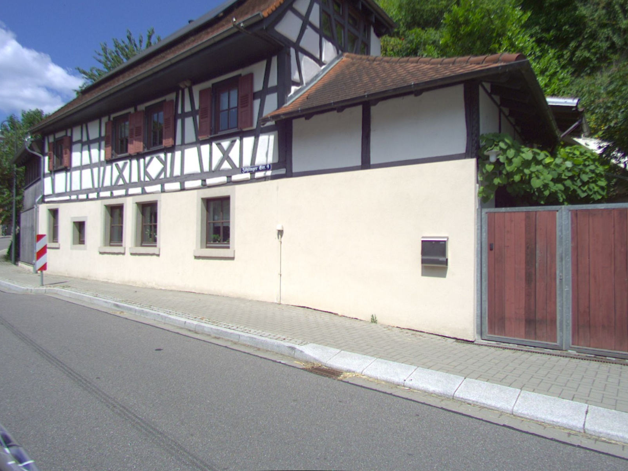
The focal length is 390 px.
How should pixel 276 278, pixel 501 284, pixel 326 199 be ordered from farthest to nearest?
pixel 276 278 → pixel 326 199 → pixel 501 284

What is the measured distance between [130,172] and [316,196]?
21.9ft

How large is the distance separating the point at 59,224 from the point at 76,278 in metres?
2.29

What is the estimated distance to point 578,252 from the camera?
17.1ft

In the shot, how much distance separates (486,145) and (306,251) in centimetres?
352

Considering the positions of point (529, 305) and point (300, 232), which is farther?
point (300, 232)

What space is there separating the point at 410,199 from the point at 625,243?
9.07 feet

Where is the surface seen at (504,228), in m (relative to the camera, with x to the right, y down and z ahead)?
(2.75, -0.10, 5.73)

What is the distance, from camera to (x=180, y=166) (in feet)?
32.8

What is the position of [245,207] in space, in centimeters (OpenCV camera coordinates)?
(-147, -58, 840)

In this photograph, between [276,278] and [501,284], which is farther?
[276,278]

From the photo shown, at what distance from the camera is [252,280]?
8207mm

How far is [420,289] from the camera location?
6.19 metres

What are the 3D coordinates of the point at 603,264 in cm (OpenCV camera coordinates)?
(370, 36, 511)

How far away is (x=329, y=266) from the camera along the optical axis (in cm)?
719

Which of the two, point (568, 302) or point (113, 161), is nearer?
point (568, 302)

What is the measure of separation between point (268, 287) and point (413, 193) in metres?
3.47

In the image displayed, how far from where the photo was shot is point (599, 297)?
201 inches

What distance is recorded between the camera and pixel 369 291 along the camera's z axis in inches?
263

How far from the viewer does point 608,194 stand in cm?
879

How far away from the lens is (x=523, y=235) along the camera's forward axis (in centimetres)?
559

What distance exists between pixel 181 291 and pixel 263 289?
2659mm

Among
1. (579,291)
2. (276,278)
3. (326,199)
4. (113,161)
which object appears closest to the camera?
(579,291)
